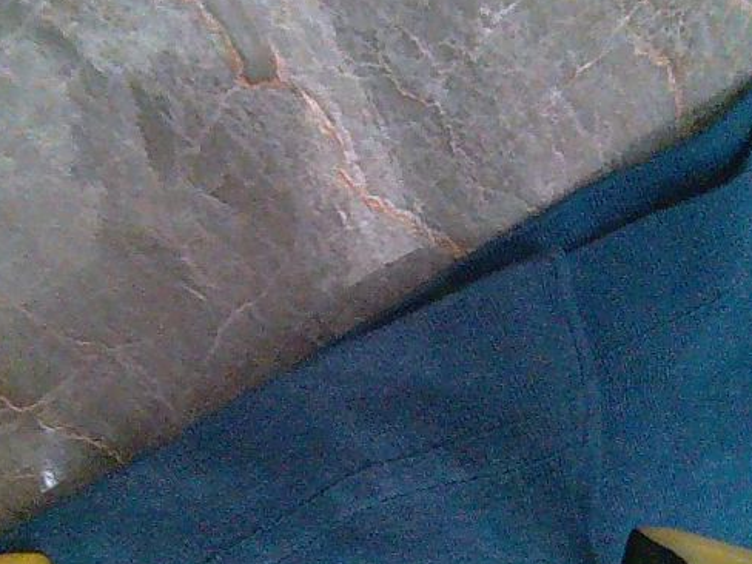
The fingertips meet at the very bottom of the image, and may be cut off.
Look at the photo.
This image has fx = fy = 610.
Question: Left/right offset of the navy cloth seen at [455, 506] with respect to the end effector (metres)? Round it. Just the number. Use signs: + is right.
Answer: +0.02

